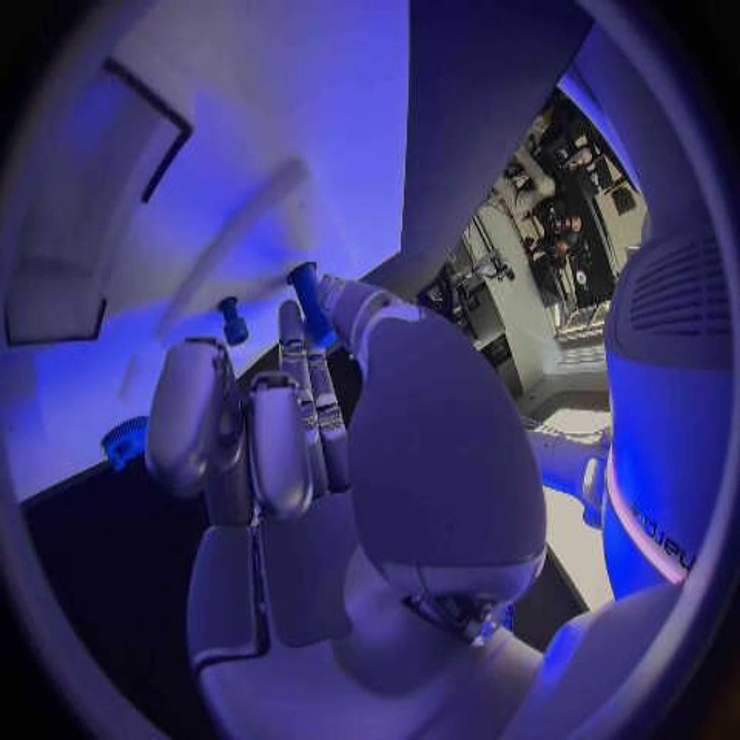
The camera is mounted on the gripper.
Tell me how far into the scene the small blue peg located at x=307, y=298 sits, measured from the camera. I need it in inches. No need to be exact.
5 in, roughly.

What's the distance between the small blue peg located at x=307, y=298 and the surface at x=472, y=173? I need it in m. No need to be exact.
Around 0.17 m.

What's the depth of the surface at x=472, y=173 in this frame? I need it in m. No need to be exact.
The camera is 0.13 m from the surface at x=472, y=173.

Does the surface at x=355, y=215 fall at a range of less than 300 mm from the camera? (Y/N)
Y

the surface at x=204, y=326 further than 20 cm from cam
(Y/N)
N

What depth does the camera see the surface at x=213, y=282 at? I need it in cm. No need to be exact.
Around 8 cm.

